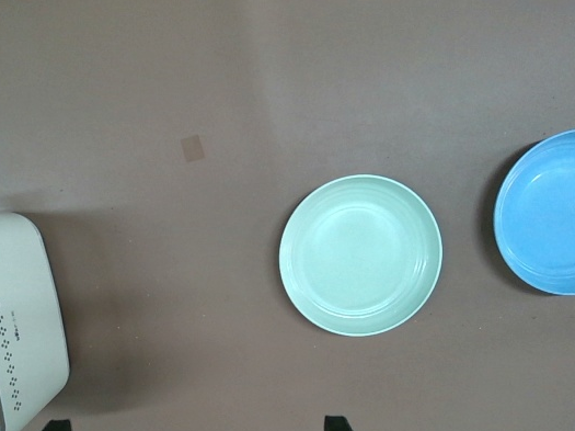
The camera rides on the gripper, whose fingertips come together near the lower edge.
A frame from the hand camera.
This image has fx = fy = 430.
Which way to the toaster at 18,317 from the tool tip, left or right?
=> Left
Estimate the straight-line distance from the gripper tips to the mint-green plate at 361,254. Measure in centimetres. Roughly is fine.
=> 42 centimeters
How far should the end effector advance along its axis to be level with the toaster at 18,317, in centimetres? Roughly is fine.
=> 28 centimeters
